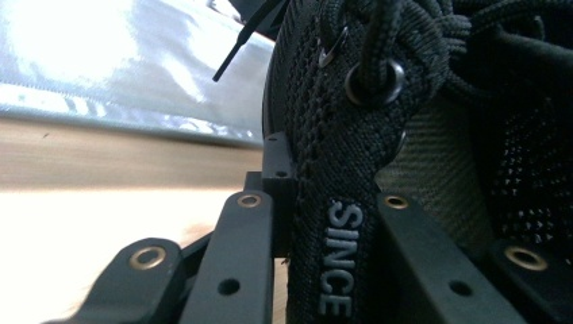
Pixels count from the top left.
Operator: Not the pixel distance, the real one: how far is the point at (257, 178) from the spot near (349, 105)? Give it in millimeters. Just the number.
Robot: 41
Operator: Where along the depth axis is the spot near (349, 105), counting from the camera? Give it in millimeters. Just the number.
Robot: 70
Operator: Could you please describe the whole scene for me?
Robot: A dark gripper is positioned around a black textile item with a woven texture, eyelets and cords, which looks like part of a shoe. The item is above a light wood-toned surface, and a shiny silvery sheet or panel is visible at the upper left.
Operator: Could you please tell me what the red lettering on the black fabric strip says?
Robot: The lettering is actually light grey rather than red, and it reads "SINCE".
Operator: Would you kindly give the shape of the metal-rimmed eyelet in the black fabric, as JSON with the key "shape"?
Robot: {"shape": "round"}
